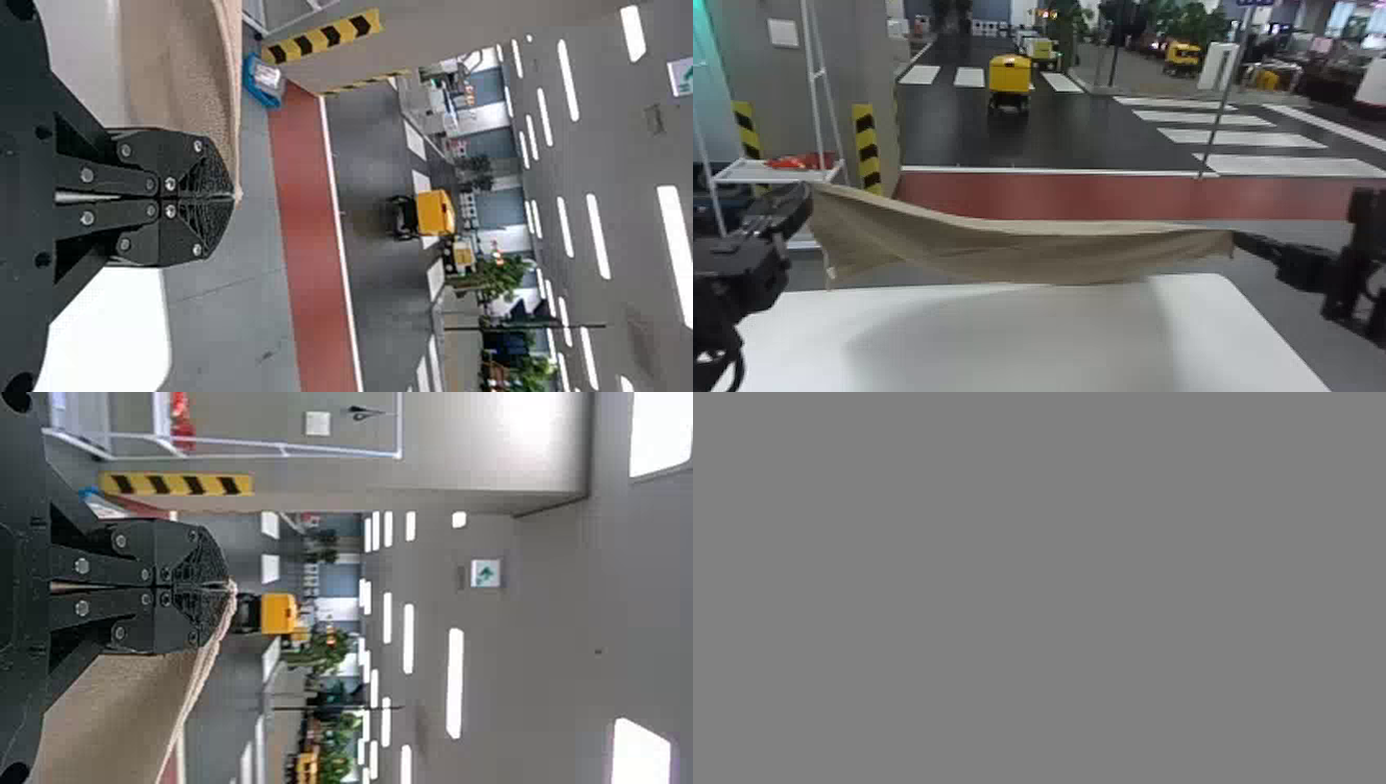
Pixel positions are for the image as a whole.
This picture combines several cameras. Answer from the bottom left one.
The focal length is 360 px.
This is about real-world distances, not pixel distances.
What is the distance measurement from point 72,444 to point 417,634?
205.70 inches

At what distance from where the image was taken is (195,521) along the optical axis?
3352 millimetres

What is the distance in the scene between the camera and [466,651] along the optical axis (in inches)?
150.06

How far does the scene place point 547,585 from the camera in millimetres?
2387

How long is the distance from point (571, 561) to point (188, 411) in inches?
92.72

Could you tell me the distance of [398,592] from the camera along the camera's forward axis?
7.667m

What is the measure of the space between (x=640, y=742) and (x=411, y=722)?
5.016 meters

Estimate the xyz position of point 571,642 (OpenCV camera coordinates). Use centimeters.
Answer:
(137.0, 34.4, 214.2)

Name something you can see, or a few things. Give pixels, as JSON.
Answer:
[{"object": "towel", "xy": [123, 717]}]

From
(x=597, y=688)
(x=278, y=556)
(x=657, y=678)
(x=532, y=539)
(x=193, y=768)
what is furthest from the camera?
(x=278, y=556)

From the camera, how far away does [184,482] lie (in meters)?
1.898

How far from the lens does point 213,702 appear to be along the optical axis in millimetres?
3790

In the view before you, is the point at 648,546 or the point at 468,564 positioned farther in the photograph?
the point at 468,564

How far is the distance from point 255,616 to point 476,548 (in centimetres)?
292.2

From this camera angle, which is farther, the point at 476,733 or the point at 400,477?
the point at 476,733

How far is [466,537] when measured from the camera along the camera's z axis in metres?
3.813

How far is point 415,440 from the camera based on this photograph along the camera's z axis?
1.915 meters

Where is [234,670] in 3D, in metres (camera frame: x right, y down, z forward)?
(-1.468, 1.101, 4.623)
